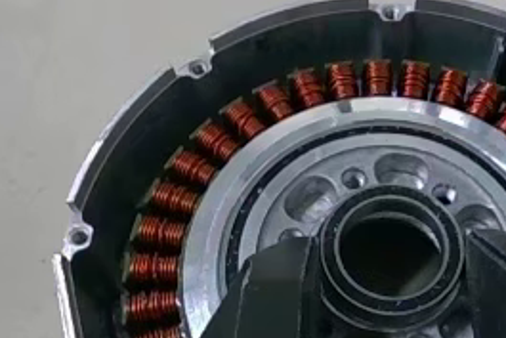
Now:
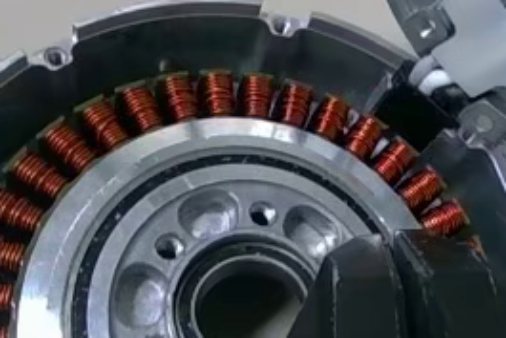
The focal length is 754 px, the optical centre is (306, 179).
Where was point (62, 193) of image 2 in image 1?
[212, 179]
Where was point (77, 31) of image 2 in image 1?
[213, 44]
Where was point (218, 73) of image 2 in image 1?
[341, 64]
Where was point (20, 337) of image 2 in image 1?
[185, 296]
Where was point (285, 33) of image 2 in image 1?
[395, 18]
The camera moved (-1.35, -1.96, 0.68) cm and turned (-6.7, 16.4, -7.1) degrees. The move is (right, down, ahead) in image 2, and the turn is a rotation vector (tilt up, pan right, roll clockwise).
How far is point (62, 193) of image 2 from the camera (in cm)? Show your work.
In image 1: (212, 179)
Lens distortion: small
Without the rotation = (212, 179) rotated by (6.7, -16.4, 7.1) degrees = (-17, 59)
Disparity in y = 59 - 193 = -134 px
Pixels from centre = 59 - 179 = -120 px
Depth = (focal length * move down - pixels from centre * move ahead) / disparity = (754 * (-1.96) - (-120) * 0.68) / (-134) = (-1477.84 - (-81.6)) / (-134) = -1396.24 / (-134) = 10.4 cm
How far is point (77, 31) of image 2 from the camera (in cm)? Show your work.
In image 1: (213, 44)
Lens distortion: small
Without the rotation = (213, 44) rotated by (6.7, -16.4, 7.1) degrees = (-1, -91)
Disparity in y = -91 - 31 = -122 px
Pixels from centre = -91 - 179 = -270 px
Depth = (focal length * move down - pixels from centre * move ahead) / disparity = (754 * (-1.96) - (-270) * 0.68) / (-122) = (-1477.84 - (-183.6)) / (-122) = -1294.24 / (-122) = 10.6 cm
